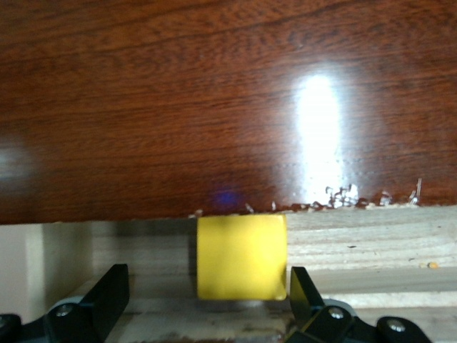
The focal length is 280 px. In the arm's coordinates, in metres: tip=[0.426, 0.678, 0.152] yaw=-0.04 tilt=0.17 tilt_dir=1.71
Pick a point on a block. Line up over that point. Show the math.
Block: at (241, 257)
Where the gripper would land: (212, 273)
Gap right in the picture ≈ 0.018 m
Gap up in the picture ≈ 0.011 m
Picture right, in the arm's axes = (cos(yaw), sin(yaw)) = (cos(-0.04), sin(-0.04)) = (0.999, -0.040)
Picture up, in the arm's axes = (-sin(yaw), cos(yaw)) = (0.040, 0.999)
Move = gap right × picture right + gap up × picture up = 0.018 × (0.999, -0.040) + 0.011 × (0.040, 0.999) = (0.018, 0.010) m
Goal = tip + move = (0.426, 0.678) + (0.018, 0.010) = (0.444, 0.688) m
Length of the move = √(0.018² + 0.010²) = 0.021 m
Lined up to begin with (within 0.02 m)? 0.021 ≥ 0.02, so no
